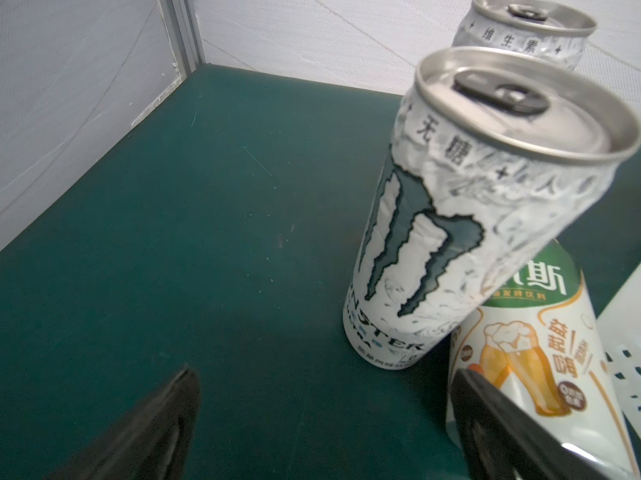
Of the spot at (516,430) and the spot at (74,377), the shallower in depth is the spot at (516,430).
The spot at (336,133) sits deeper in the scene than the spot at (225,390), by 15.2 centimetres.
Judging by eye, the spot at (326,445) is 14.0 centimetres from the camera.
The camera is separated from the spot at (196,66) by 39.1 centimetres.
In camera coordinates, the spot at (345,102) has a depth of 34.8 centimetres.
The estimated distance from the spot at (345,102) to the spot at (326,445) is 34.0 centimetres.
The Euclidean distance from the spot at (516,430) to the spot at (74,377) measures 20.3 centimetres.
